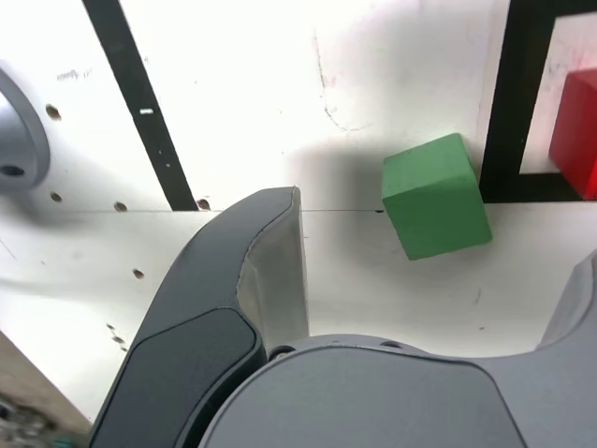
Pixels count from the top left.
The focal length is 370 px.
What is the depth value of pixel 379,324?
27.8 centimeters.
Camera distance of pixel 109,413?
6.0 centimeters.
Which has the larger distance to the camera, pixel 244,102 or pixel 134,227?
Pixel 134,227.
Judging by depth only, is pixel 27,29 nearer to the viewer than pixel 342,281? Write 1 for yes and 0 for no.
1
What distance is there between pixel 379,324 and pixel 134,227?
19.6 centimeters.
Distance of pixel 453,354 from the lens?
29.5 centimeters.
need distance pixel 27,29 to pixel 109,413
21.5 centimeters.
